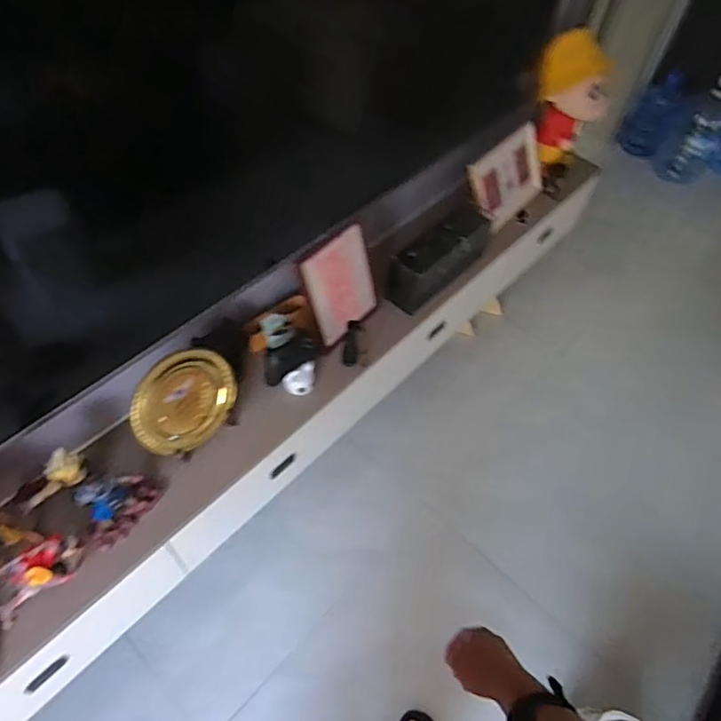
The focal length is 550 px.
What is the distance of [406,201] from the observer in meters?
1.668

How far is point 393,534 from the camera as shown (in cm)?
162.1

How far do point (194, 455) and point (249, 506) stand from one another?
23.3 cm

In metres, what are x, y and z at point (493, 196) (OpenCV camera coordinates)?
(0.395, -0.487, 1.622)

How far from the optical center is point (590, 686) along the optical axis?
1.391 meters

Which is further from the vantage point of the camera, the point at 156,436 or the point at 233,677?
the point at 233,677

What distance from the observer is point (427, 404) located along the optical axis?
1756 millimetres

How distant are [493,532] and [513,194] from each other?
3.377ft

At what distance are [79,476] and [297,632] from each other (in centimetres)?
75.4

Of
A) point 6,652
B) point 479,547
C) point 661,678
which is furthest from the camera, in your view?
point 479,547

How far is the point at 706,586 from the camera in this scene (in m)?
1.404

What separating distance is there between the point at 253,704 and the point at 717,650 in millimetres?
1168

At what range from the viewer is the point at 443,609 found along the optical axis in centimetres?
158.5

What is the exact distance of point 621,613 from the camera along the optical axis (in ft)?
4.689

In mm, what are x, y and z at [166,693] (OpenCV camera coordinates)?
(-483, 827, 1356)

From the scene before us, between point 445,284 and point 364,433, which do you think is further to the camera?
point 364,433

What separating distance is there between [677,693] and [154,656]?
1.324 m

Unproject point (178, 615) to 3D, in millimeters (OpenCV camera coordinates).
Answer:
(-482, 678, 1447)

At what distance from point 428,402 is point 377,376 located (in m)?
0.363

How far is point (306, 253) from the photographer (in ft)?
3.960

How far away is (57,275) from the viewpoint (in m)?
2.047

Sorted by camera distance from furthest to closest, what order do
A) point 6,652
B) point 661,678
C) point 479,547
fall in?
point 479,547, point 661,678, point 6,652
